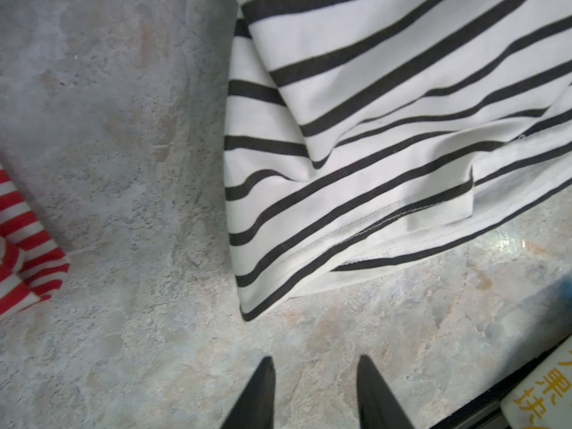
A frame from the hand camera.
Required end-effector translation to the striped cloth seen at (6, 264)? A rough figure will do.
13 cm left, 2 cm up and 3 cm forward.
